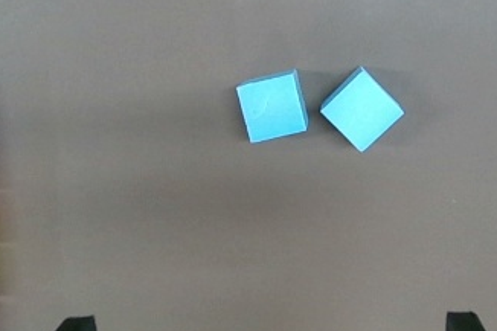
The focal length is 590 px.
<question>So how far away from us is the light blue block at (x=360, y=107) in this picture?
A. 46.9 inches
B. 11.9 inches
C. 23.7 inches</question>
<answer>C</answer>
<question>How wide do my fingers need to spread to hold the light blue block at (x=360, y=107)?
A. 2.4 inches
B. 4.4 inches</question>
<answer>A</answer>
